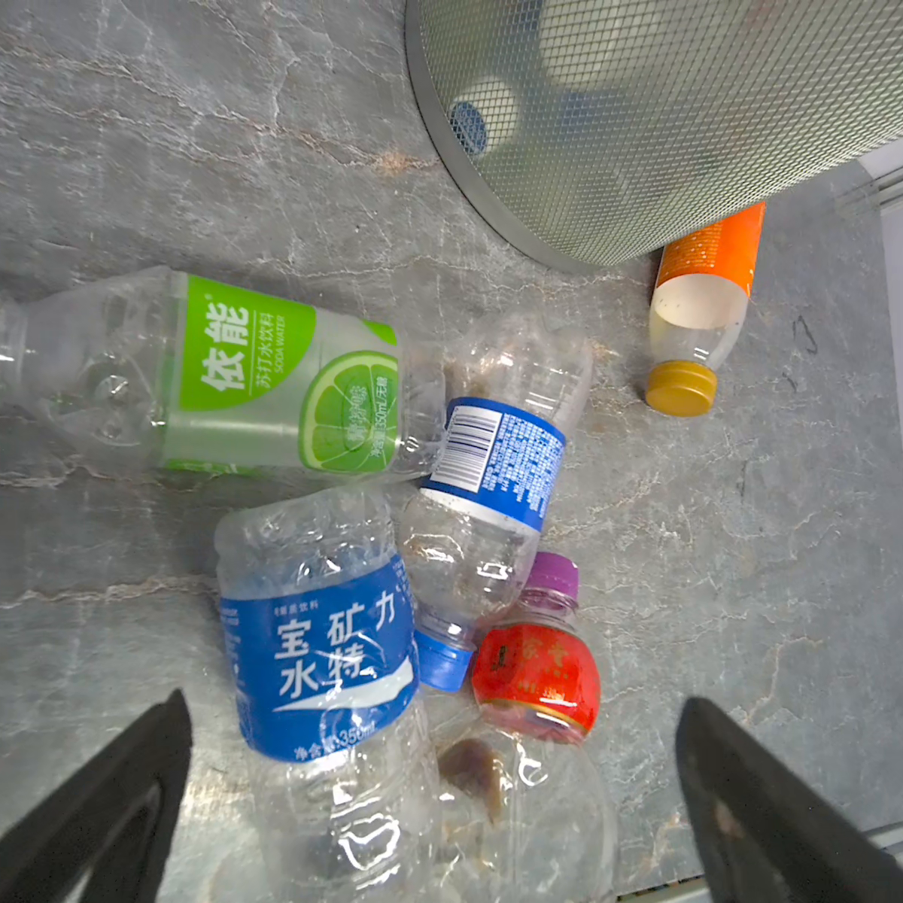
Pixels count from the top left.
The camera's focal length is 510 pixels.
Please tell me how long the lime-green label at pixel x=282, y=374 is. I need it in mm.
76 mm
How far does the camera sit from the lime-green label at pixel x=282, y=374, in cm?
16.5 cm
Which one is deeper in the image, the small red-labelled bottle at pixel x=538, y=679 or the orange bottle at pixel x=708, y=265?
the orange bottle
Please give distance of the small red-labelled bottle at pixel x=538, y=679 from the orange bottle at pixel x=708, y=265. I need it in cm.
26.8 cm
